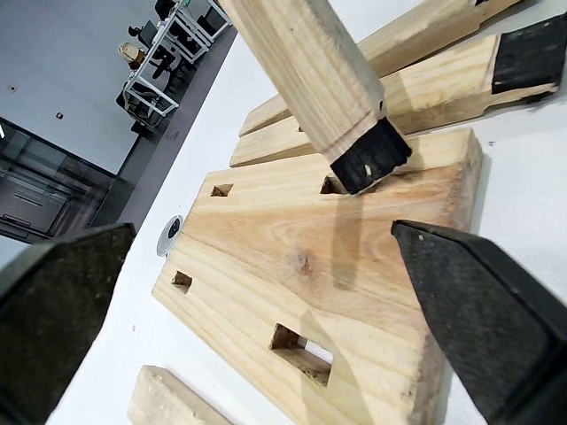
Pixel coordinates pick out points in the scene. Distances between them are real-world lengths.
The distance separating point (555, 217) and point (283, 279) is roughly 12.5 centimetres.
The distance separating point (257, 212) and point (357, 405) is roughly 13.8 centimetres.
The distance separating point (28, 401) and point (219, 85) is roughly 60.1 centimetres.
